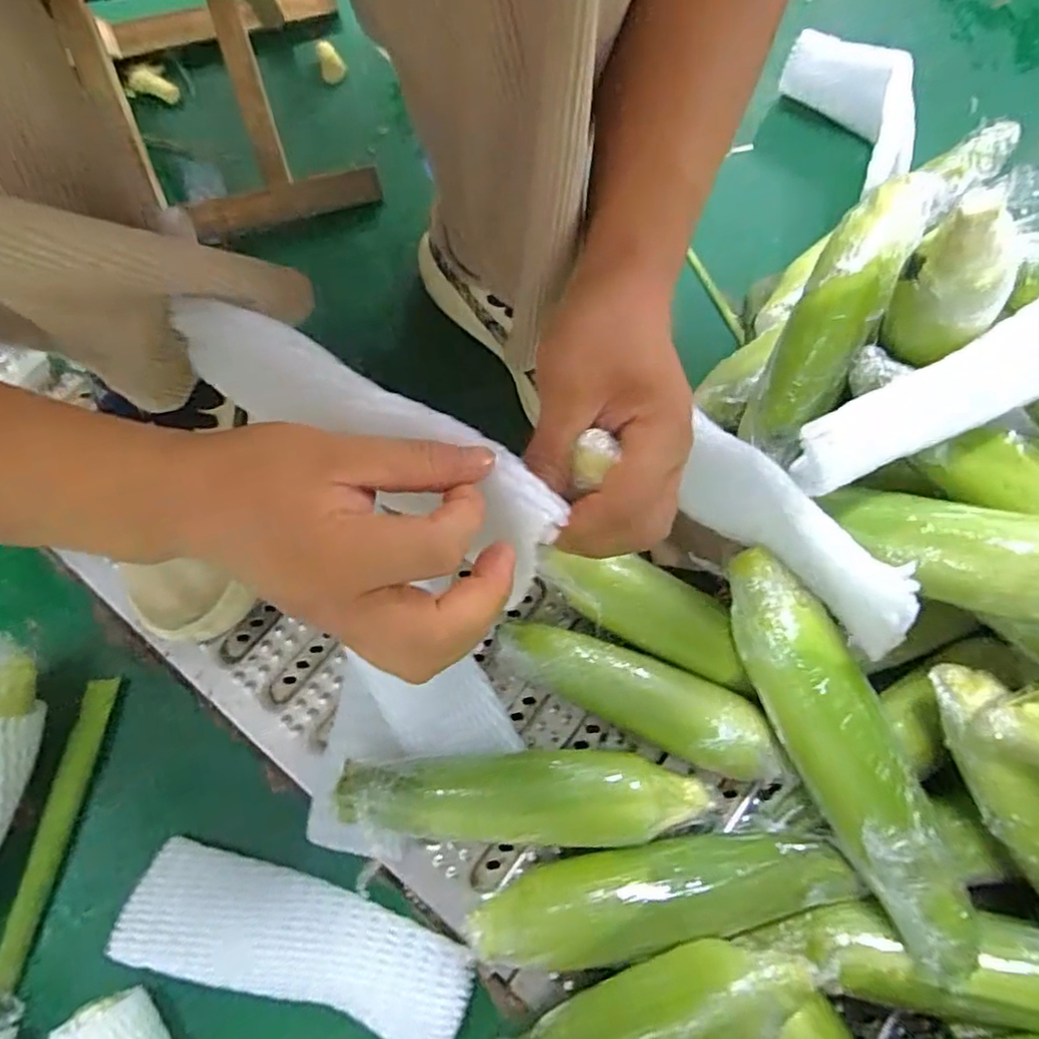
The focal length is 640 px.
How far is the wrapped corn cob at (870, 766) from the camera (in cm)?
38.4
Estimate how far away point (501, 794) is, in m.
0.384
